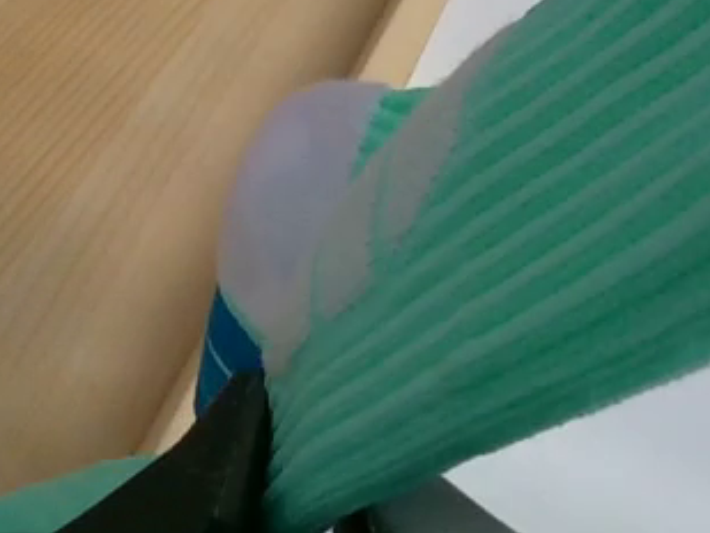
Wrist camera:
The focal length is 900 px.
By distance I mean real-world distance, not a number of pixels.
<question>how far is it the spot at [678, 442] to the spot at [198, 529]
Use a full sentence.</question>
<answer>As the crow flies, the spot at [678, 442] to the spot at [198, 529] is 322 millimetres.</answer>
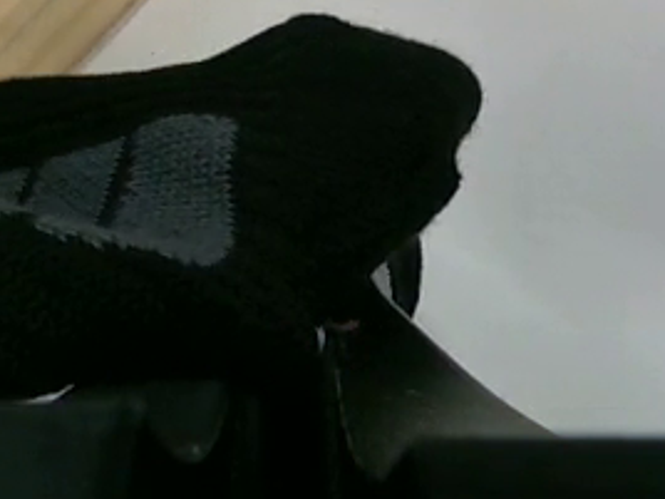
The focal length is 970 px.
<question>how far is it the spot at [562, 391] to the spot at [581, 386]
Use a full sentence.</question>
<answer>As the crow flies, the spot at [562, 391] to the spot at [581, 386] is 6 millimetres.</answer>
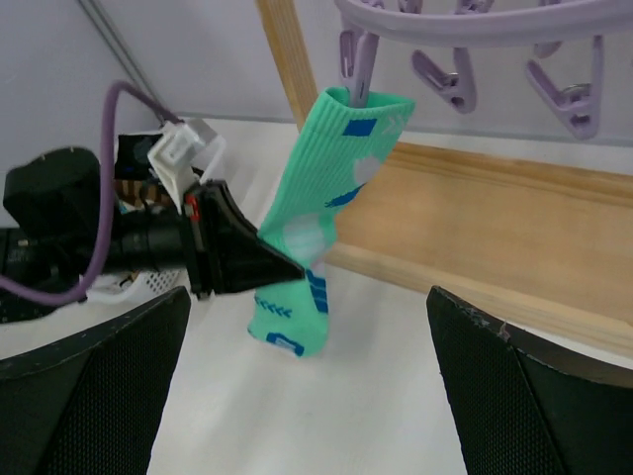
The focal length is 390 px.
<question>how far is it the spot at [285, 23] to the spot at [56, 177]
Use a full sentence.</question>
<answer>As the crow flies, the spot at [285, 23] to the spot at [56, 177] is 283 millimetres.</answer>
